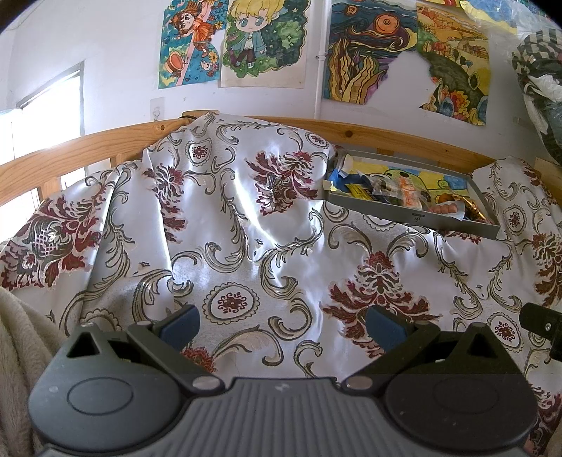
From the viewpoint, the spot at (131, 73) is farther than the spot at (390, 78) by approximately 10.5 centimeters.
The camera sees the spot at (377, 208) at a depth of 42.7 centimeters.
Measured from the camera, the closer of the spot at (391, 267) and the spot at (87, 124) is the spot at (391, 267).
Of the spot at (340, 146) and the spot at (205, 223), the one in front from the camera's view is the spot at (205, 223).
